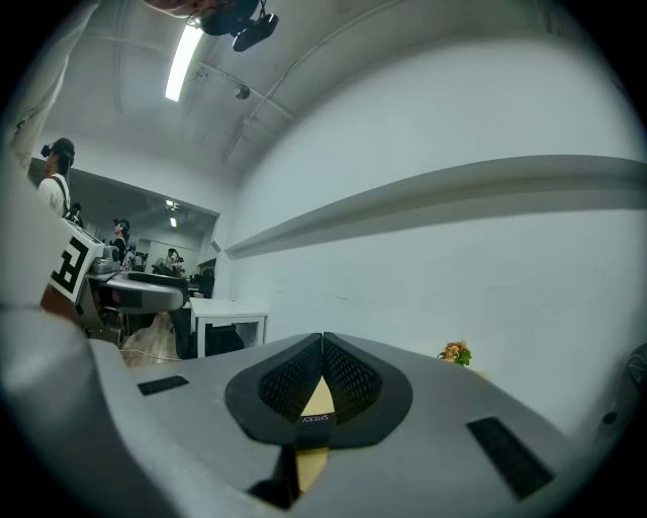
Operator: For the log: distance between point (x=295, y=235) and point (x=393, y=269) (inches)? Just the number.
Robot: 32.9
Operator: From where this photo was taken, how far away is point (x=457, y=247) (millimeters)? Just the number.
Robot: 503
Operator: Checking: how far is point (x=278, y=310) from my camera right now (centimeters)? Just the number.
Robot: 121.1
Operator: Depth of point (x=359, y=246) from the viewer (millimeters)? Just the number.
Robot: 824
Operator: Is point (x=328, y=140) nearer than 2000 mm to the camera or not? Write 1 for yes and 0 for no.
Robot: 1
